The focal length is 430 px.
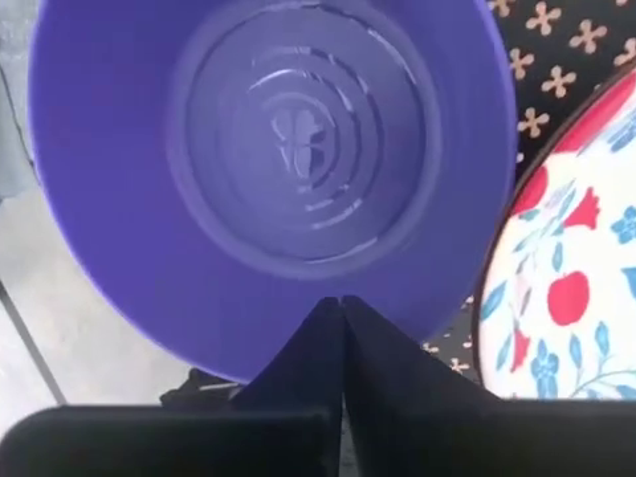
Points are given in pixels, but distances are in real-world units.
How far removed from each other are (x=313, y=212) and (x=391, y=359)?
0.083 meters

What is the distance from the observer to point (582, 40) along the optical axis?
110 mm

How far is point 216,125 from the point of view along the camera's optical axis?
0.146 metres

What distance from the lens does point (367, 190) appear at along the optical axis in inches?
5.64

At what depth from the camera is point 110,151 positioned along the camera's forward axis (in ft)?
0.426

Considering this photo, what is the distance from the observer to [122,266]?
0.125m

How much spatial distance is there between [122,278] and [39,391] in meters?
2.321

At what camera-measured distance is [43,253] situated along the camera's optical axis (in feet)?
5.371

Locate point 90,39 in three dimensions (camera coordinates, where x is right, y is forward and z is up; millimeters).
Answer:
(-63, 115, 55)

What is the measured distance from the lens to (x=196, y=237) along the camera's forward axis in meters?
0.147

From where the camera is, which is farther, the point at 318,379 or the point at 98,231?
the point at 98,231

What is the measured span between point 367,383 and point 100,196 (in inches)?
3.85

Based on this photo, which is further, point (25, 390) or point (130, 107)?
point (25, 390)

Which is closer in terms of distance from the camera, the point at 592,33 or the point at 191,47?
the point at 592,33

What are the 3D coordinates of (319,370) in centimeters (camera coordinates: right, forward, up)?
(0.0, 6.7, -2.1)

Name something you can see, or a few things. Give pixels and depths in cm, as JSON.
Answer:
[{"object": "floral bowl", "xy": [622, 265], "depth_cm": 11.3}]

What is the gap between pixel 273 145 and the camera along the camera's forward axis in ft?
0.476
